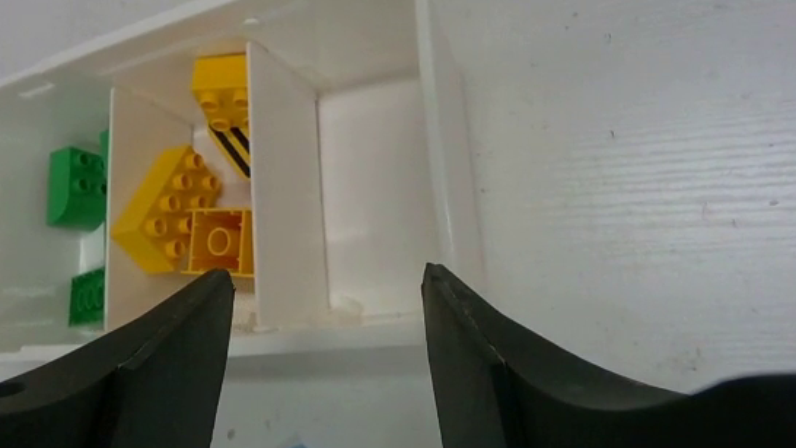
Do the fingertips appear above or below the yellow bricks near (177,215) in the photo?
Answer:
below
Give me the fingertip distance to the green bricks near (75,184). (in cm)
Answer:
25.6
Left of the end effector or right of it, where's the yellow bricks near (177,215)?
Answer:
left
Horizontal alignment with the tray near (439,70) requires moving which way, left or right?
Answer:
right
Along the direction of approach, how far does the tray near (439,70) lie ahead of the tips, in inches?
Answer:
3.3
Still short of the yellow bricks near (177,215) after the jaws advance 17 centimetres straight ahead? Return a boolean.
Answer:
false
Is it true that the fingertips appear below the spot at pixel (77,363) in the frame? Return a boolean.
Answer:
false
